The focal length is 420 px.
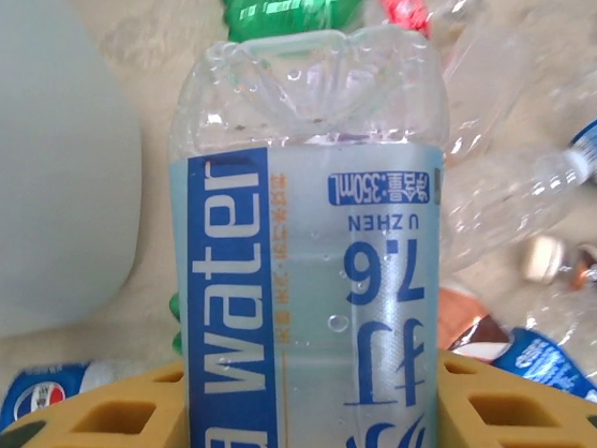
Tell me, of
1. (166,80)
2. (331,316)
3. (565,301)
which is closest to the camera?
(331,316)

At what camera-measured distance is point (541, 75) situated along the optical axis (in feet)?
1.21

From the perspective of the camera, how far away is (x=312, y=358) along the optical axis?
0.216 ft

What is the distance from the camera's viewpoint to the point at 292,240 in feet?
0.22

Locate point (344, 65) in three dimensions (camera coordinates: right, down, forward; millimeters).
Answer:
(8, -29, 75)

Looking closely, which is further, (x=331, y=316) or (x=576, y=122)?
(x=576, y=122)

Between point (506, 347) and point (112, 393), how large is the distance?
23.3cm

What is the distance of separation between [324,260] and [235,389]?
25 millimetres

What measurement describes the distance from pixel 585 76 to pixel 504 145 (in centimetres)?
11.0

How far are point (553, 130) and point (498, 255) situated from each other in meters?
0.13

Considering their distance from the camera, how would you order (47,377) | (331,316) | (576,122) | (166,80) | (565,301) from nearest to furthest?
(331,316) < (47,377) < (565,301) < (576,122) < (166,80)

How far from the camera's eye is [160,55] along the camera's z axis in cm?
41.3

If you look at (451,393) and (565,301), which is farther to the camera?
(565,301)

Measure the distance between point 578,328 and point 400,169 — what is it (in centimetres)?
28.2

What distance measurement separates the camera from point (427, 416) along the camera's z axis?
68 mm

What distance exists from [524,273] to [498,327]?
0.251 feet

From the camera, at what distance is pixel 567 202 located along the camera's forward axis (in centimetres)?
27.8

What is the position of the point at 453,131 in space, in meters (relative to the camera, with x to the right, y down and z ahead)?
(0.112, -0.066, 0.295)

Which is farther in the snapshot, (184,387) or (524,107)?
(524,107)

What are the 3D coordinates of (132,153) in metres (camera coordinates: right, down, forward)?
(-0.130, -0.055, 0.330)

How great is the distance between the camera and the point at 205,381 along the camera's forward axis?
6.9 cm

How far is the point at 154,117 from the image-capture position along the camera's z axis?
0.38 metres

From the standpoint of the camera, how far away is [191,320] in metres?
0.07
